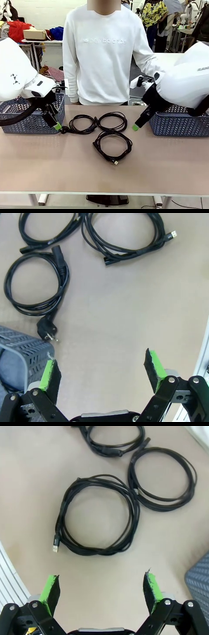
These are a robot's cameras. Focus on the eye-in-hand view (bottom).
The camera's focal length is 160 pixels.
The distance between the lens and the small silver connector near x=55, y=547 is 30.6 cm.
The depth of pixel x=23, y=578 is 31.6 cm.
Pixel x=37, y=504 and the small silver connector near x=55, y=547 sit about 11.1 cm from each other.
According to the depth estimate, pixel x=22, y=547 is 32.3 cm from the camera.
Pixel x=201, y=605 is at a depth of 27.1 cm.
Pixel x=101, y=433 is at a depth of 35.3 cm.
